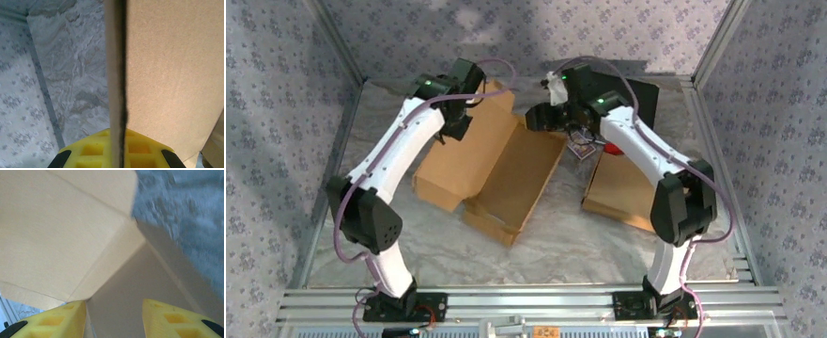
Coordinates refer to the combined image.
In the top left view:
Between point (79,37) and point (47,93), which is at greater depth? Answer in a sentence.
Given point (79,37) and point (47,93), the farther one from the lens is point (47,93).
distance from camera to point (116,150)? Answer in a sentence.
From the viewpoint of this photo, point (116,150) is 0.062 m away.
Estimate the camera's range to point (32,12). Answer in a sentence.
Point (32,12) lies at roughly 0.462 m from the camera.
